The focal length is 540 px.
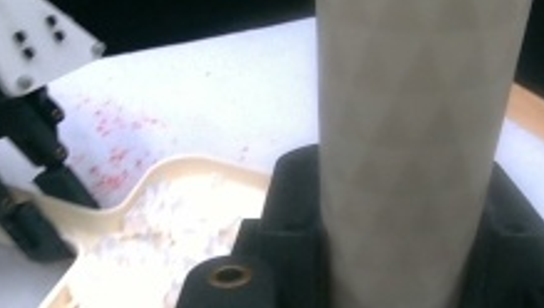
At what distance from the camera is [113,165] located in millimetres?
395

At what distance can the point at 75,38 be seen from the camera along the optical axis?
26.3cm

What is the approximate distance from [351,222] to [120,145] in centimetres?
36.3

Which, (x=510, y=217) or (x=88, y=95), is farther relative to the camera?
(x=88, y=95)

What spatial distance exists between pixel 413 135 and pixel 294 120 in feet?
1.278

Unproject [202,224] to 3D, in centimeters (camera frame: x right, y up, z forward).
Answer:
(-4.2, -4.4, 34.3)

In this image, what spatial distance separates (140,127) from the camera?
43.5cm

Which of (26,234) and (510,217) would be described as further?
(26,234)

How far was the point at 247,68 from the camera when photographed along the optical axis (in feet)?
1.711

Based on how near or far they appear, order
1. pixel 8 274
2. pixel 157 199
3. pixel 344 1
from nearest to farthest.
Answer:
1. pixel 344 1
2. pixel 8 274
3. pixel 157 199

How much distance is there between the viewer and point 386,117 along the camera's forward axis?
2.45 inches

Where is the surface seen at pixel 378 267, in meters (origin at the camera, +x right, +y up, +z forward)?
(0.015, -0.016, 0.075)

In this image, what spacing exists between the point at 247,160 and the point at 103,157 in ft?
0.333

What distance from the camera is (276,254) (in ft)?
0.254

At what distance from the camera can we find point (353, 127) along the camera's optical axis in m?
0.066

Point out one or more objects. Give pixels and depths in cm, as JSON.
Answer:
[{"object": "dustpan", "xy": [137, 239], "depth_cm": 32.7}, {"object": "pale brush handle", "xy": [423, 127], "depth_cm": 6.2}]

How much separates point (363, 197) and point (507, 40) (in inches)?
1.03

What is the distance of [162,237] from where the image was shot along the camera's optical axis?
33.0 centimetres
